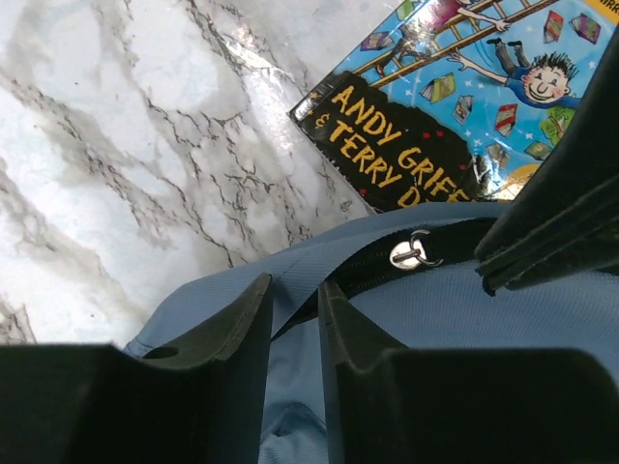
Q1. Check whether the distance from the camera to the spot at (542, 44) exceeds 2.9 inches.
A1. yes

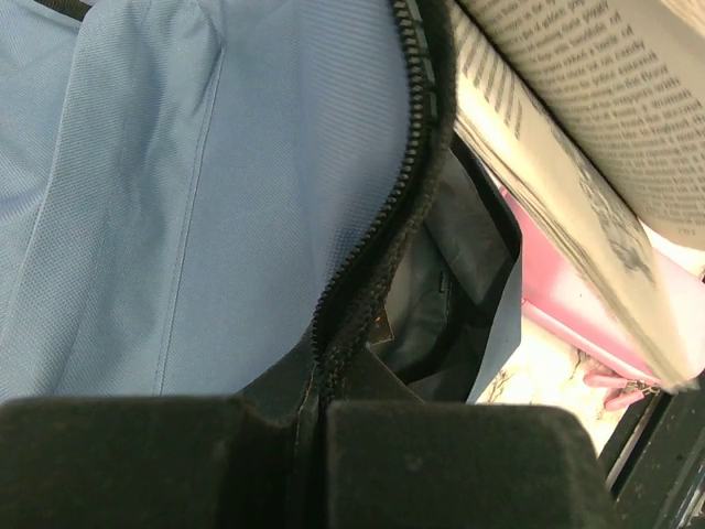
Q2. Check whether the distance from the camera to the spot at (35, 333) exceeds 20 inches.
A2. no

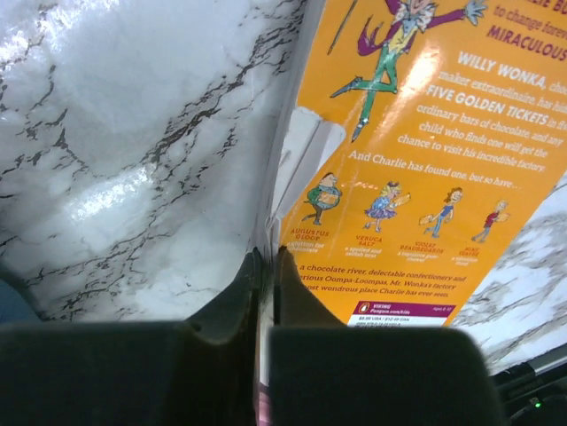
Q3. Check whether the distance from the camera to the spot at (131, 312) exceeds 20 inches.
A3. no

